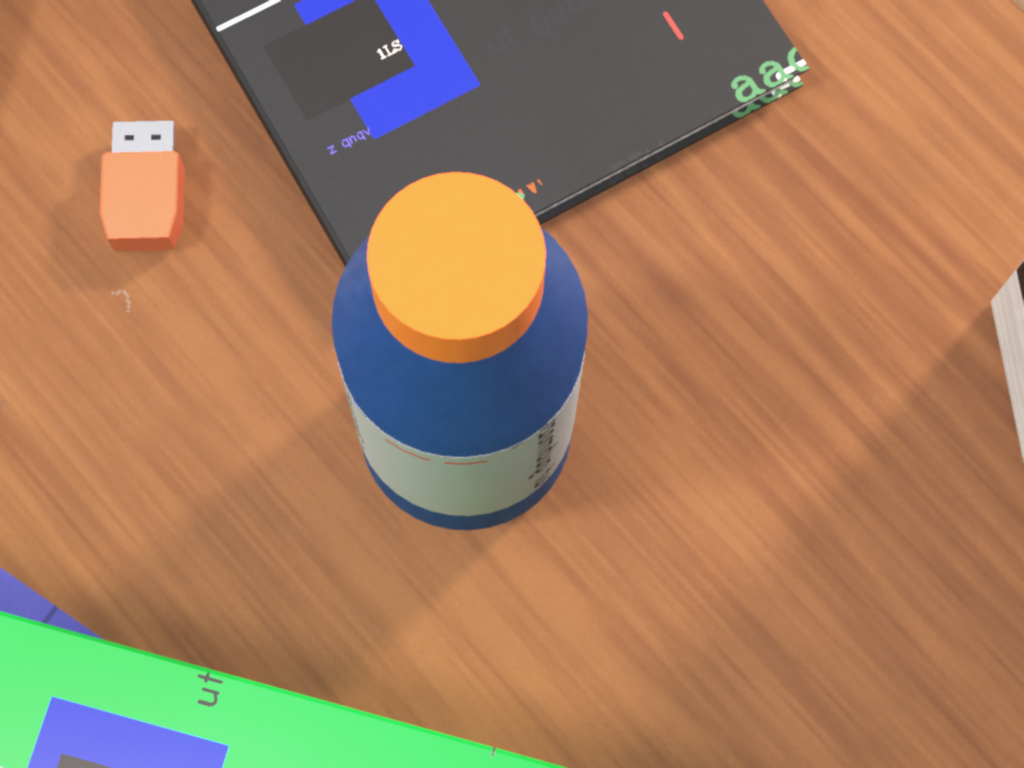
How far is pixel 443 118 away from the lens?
420 mm

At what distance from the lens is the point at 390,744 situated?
33.2cm

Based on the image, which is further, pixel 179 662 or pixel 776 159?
pixel 776 159

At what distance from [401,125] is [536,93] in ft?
0.11

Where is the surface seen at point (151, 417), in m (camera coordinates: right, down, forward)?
(-0.081, 0.008, 0.408)

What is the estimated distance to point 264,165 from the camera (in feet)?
1.40

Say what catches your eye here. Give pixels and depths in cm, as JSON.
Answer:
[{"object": "bottle", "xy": [461, 351], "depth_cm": 30.7}]

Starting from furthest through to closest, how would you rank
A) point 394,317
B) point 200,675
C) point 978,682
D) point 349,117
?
point 349,117 > point 978,682 > point 200,675 > point 394,317

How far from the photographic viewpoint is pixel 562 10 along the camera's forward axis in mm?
429

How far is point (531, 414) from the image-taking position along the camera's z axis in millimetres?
330

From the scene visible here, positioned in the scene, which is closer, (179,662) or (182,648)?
(179,662)

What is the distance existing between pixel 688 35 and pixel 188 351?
0.453ft

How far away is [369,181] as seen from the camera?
41.5 centimetres

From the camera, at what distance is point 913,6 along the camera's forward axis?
440mm

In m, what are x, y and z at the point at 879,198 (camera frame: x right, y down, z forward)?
(0.086, -0.044, 0.425)

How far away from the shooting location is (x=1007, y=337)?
0.41m

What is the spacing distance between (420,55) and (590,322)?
2.94 inches

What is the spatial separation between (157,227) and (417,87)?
68 millimetres
